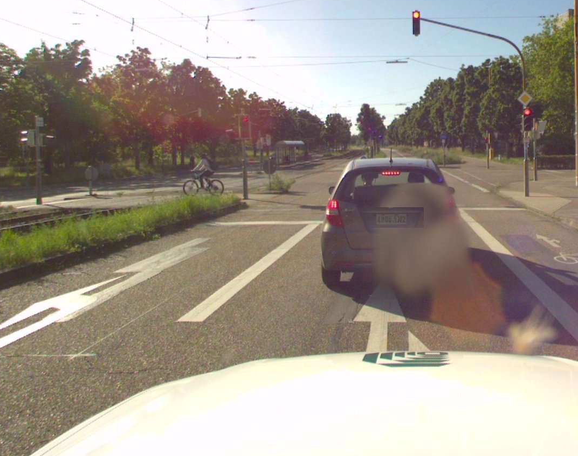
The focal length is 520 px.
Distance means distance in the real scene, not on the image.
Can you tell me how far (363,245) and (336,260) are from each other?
13.1 inches

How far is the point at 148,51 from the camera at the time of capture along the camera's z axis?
5790 cm

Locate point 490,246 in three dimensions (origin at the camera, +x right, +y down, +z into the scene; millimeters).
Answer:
(3399, 334, 8396)

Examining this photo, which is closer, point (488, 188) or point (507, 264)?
point (507, 264)

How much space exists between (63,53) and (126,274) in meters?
44.7

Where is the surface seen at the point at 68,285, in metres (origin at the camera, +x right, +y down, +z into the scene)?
(-2.56, 0.64, 7.24)

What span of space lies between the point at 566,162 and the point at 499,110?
36.4 ft

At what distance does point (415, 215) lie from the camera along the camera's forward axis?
5.68 metres

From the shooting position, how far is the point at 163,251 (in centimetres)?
942

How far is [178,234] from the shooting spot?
11424 mm

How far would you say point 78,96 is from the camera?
168 ft

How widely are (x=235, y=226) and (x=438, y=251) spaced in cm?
710

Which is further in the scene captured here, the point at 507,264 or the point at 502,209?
the point at 502,209

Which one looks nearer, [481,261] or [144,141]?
[481,261]

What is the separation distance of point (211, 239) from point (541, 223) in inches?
274

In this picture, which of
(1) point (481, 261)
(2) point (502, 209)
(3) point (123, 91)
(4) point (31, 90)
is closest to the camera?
(1) point (481, 261)

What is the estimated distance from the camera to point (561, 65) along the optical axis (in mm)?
50564

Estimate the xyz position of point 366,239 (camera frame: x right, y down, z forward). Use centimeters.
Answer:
(89, 13, 583)

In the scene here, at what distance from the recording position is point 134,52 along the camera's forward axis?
196 ft

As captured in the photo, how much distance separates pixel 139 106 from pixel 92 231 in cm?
5331

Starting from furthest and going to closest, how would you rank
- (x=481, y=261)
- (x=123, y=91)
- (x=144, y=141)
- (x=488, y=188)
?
(x=144, y=141) → (x=123, y=91) → (x=488, y=188) → (x=481, y=261)

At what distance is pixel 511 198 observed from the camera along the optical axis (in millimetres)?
17387

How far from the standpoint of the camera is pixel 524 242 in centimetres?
847
